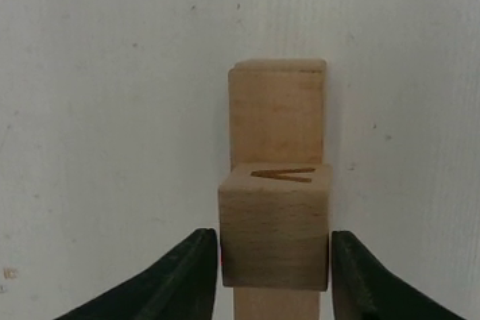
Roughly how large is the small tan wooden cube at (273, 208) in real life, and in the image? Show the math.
True size ≈ 3.8 cm
Edges: (271, 287), (275, 164)
Size in pixels = √((275 − 271)² + (287 − 164)²) = 123 px
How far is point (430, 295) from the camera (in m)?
0.220
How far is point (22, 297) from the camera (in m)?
0.239
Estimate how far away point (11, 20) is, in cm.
20.5
